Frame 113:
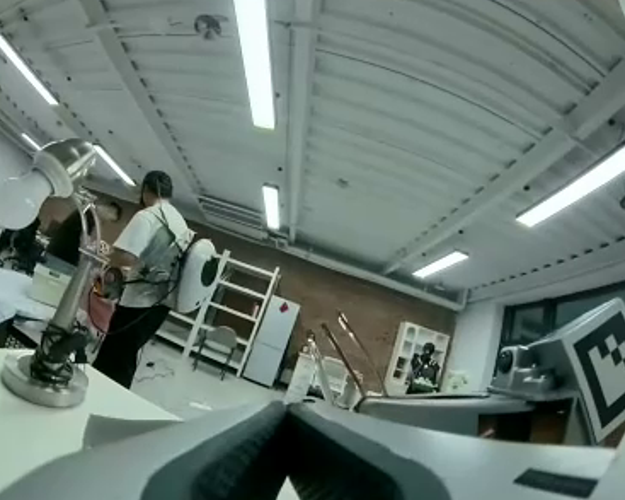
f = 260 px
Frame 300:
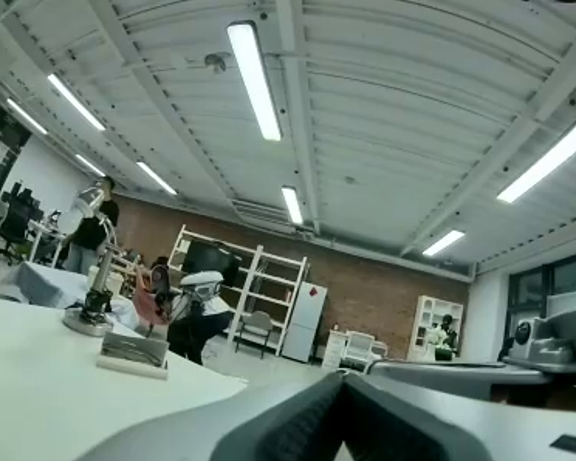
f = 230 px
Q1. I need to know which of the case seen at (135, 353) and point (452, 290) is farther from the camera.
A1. point (452, 290)

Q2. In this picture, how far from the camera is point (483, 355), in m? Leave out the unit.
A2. 2.91

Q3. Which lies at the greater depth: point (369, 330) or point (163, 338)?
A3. point (369, 330)

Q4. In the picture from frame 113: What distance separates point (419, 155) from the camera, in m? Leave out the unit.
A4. 2.32

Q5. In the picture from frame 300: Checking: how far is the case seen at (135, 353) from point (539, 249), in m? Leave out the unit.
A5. 4.64

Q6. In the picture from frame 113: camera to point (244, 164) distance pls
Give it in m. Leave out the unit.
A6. 3.35

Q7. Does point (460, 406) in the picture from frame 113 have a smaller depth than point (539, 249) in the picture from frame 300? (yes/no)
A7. yes

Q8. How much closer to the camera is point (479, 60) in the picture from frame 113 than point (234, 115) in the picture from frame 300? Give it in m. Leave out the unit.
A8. 1.43

